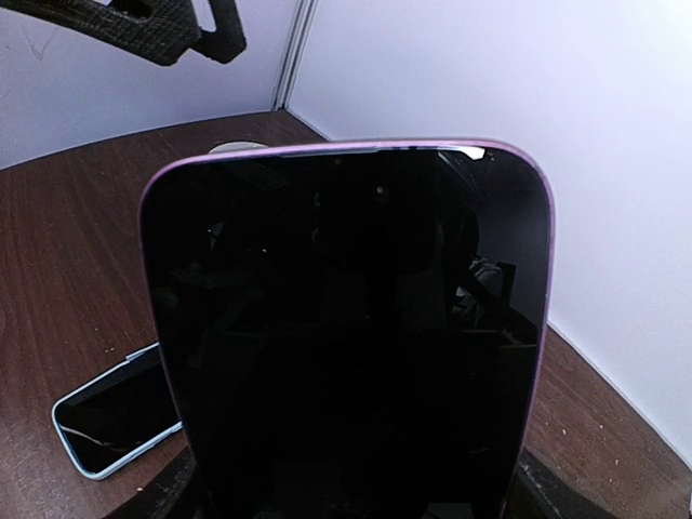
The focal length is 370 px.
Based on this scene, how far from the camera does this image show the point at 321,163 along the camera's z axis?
6.3 cm

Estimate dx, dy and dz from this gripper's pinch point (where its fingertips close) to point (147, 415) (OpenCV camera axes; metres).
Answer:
(-0.169, 0.076, 0.158)

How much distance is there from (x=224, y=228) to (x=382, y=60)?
64.5 centimetres

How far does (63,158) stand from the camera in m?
0.43

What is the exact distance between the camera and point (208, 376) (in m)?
0.07

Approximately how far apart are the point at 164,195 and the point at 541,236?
0.07 meters

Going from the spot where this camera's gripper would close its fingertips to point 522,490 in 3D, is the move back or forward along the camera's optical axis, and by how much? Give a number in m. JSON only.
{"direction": "back", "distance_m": 0.019}

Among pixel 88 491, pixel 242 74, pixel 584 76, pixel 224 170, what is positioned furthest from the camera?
pixel 242 74

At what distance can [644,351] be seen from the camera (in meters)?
0.44

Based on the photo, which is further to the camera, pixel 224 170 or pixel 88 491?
pixel 88 491

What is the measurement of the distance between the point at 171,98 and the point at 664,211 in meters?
0.83

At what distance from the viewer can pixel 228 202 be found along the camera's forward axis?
0.06 m

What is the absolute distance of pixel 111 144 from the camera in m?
0.49

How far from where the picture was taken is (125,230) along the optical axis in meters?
0.39

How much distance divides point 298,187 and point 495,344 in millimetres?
48

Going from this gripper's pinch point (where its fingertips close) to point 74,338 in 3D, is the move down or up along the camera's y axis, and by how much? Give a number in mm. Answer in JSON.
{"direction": "down", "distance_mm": 23}

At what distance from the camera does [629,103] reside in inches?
14.41

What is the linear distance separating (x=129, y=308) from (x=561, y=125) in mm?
591

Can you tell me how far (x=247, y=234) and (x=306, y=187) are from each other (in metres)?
0.01

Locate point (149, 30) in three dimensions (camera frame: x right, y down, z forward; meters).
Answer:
(-0.057, -0.064, 0.079)

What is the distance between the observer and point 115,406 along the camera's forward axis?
0.24 metres

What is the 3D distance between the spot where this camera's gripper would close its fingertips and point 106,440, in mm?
253

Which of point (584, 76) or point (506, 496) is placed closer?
point (506, 496)

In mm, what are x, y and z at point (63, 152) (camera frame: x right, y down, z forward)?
(-456, -164, 440)

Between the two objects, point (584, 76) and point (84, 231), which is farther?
point (584, 76)

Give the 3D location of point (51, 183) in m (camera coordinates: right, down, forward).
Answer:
(-0.423, -0.104, 0.390)

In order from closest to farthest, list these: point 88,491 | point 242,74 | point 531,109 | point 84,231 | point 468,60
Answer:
point 88,491, point 84,231, point 531,109, point 468,60, point 242,74
